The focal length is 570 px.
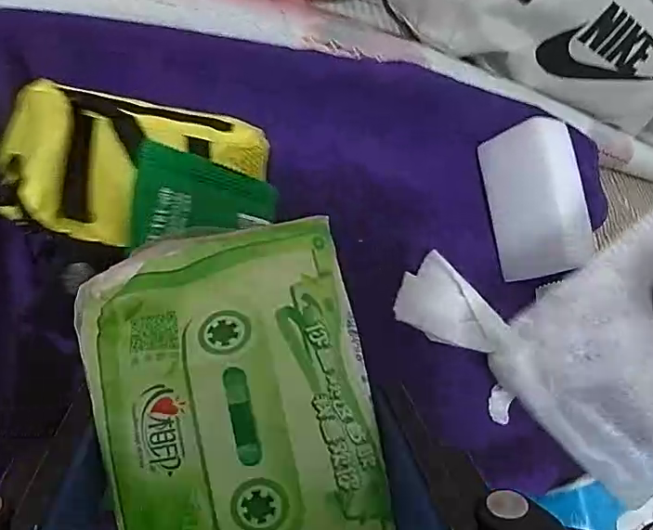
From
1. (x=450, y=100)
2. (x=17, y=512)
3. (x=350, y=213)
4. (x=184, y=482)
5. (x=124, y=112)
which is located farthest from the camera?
(x=450, y=100)

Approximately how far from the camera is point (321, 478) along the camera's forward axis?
0.311ft

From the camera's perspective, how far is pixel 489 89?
32.7 cm

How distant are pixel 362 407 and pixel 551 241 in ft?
0.706

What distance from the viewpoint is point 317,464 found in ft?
0.312

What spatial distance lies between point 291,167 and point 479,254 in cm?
11.7

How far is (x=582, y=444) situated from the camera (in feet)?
0.623

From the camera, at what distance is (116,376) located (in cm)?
9.6

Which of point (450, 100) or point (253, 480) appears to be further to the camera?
point (450, 100)

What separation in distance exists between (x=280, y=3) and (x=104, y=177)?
145 millimetres

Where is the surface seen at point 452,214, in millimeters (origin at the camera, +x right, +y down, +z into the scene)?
(70, -27, 309)

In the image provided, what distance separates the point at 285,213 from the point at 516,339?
0.114 m

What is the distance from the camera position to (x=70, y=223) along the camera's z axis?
0.175 metres

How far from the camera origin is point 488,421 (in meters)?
0.261

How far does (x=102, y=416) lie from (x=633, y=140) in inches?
19.41

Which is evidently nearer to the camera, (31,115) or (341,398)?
(341,398)

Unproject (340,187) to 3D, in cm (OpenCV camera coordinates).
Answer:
(0.7, -3.8, 27.5)

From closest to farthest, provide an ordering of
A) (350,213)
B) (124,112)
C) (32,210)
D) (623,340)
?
(32,210) < (623,340) < (124,112) < (350,213)

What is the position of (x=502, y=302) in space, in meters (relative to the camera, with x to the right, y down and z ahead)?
(0.097, 0.020, 0.303)

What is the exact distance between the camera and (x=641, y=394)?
0.595 ft

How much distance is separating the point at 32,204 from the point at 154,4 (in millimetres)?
115

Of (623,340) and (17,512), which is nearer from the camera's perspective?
(17,512)

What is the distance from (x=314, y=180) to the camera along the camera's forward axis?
26.8cm
